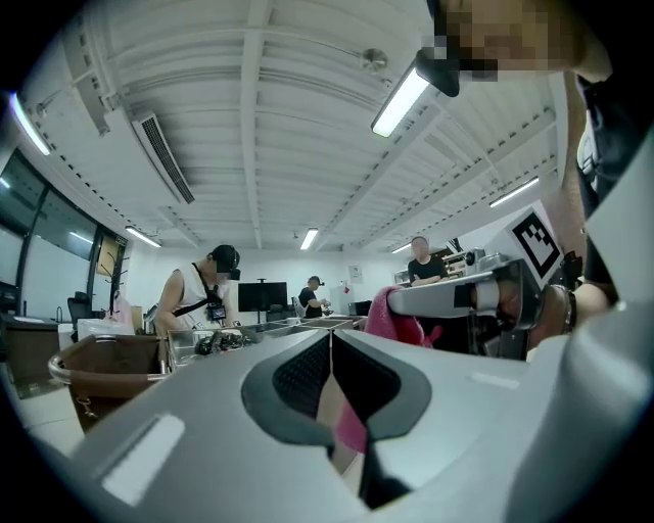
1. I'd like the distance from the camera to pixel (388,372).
Approximately 5.6 centimeters.
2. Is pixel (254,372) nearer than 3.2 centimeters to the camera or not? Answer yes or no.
No.
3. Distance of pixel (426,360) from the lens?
Approximately 5.5 centimeters.
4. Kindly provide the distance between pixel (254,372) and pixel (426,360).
Approximately 7.6 centimeters.
